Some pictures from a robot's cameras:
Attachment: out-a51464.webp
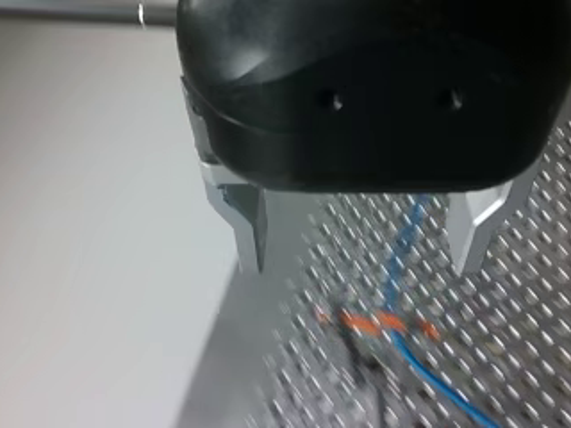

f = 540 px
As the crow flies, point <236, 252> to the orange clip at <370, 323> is 122 mm.
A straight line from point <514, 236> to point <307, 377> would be 185 mm long.
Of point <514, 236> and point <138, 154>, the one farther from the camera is point <138, 154>.
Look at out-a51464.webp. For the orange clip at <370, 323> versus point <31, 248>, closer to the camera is the orange clip at <370, 323>.
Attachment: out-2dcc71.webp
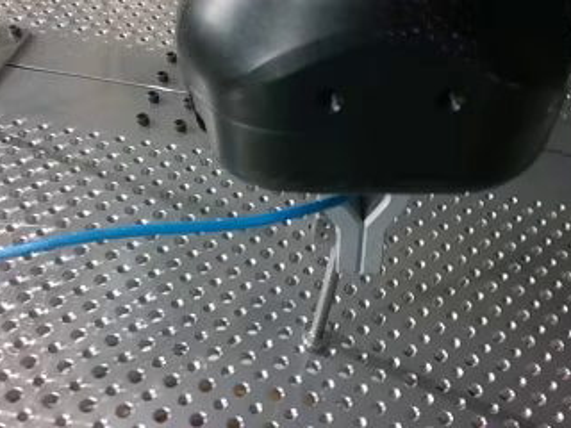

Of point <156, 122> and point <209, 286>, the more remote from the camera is point <156, 122>.
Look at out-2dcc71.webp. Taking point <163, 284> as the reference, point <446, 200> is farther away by 73 mm.
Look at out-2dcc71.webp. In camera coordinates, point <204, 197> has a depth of 408 mm.
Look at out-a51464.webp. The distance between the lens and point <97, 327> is 401 mm.
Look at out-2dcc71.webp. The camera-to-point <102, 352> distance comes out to 321 mm.
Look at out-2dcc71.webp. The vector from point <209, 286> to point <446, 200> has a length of 201 mm.
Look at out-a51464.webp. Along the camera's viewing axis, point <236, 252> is 427 mm out.
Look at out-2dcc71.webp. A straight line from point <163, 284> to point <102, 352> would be 56 mm long.
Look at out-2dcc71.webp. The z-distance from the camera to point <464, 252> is 394 mm.
